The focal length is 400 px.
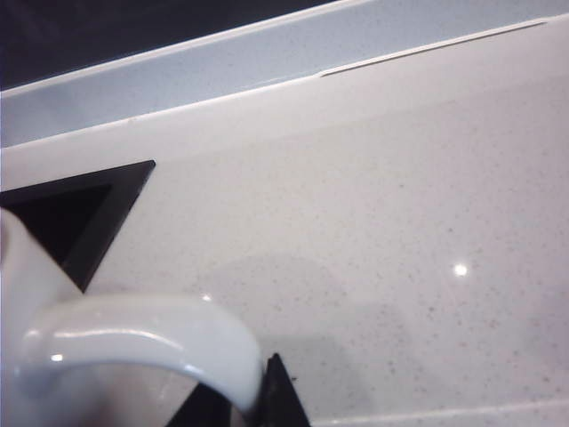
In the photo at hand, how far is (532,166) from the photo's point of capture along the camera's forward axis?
0.202 m

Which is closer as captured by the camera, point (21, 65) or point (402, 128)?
point (402, 128)

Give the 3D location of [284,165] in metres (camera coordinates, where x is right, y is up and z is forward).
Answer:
(-0.004, 0.031, 0.269)

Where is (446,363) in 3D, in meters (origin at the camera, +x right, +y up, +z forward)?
(0.053, -0.051, 0.136)

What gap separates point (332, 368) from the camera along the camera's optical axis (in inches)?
5.73

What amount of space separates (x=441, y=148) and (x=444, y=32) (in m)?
0.182

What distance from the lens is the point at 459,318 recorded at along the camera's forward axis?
0.148m

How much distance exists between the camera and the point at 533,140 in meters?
0.218

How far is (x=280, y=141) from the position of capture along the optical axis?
0.976 feet

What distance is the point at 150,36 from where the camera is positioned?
0.388 metres

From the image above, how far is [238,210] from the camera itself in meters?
0.241

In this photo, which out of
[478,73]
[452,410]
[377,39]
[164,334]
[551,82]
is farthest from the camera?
[377,39]

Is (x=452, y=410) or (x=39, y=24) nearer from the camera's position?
(x=452, y=410)

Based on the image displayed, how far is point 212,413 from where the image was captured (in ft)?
0.244

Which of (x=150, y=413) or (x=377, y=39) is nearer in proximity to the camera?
(x=150, y=413)

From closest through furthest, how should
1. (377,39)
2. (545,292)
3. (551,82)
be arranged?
(545,292) < (551,82) < (377,39)

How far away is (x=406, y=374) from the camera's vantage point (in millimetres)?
137

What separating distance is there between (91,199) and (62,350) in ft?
0.834

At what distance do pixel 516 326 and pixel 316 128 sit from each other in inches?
7.80

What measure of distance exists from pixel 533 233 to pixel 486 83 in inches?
6.10

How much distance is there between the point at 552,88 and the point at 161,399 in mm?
279

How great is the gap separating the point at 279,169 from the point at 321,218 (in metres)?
0.065

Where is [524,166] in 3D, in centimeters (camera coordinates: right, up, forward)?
(11.8, 2.3, 20.3)
